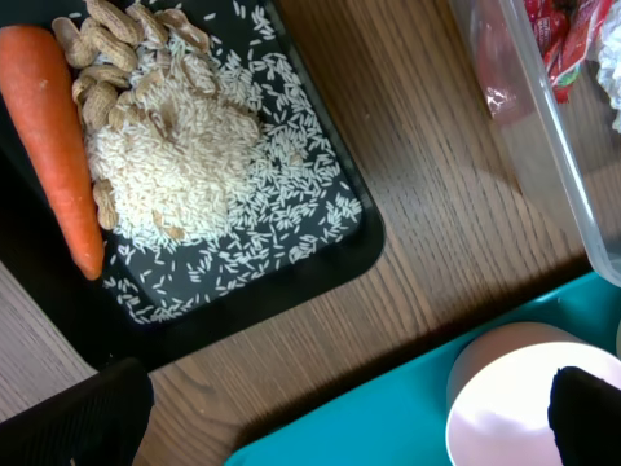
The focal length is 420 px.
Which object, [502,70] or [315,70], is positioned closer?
[502,70]

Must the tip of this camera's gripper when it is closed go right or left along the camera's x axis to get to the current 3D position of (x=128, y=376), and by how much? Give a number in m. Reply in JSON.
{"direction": "left", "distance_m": 0.046}

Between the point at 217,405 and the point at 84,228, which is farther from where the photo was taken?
the point at 217,405

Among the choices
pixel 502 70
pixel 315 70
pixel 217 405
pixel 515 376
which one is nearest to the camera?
pixel 502 70

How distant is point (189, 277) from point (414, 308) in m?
0.15

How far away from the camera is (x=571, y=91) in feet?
0.74

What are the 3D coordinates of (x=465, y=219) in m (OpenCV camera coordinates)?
(0.096, -0.008, 0.253)

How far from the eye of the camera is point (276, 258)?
0.27 metres

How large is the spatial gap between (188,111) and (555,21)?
0.19 m

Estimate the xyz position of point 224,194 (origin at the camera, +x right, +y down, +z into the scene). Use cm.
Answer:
(-4.9, -2.2, 24.8)

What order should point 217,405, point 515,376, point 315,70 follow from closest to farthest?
point 315,70
point 515,376
point 217,405

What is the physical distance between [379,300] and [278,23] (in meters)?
0.17

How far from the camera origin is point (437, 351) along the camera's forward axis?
26.9cm

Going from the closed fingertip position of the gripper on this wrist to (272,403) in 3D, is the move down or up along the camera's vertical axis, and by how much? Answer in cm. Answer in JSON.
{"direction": "down", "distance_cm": 8.8}

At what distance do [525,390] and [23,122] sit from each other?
1.120ft

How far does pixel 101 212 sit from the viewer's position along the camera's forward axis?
0.829 feet

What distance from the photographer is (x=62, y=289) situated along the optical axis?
0.26 metres

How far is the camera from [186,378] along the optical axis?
0.30 metres

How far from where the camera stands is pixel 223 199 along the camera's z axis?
0.25 m

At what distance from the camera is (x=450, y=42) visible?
0.729ft

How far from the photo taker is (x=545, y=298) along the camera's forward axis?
25.2 centimetres

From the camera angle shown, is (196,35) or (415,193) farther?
(415,193)

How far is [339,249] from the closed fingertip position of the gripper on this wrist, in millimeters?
165

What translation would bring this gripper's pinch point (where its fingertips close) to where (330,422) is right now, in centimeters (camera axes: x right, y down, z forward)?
(0.6, 10.3, 20.9)

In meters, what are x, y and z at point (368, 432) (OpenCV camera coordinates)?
(0.043, 0.147, 0.305)

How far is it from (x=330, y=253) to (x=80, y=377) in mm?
198

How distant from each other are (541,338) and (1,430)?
0.802 ft
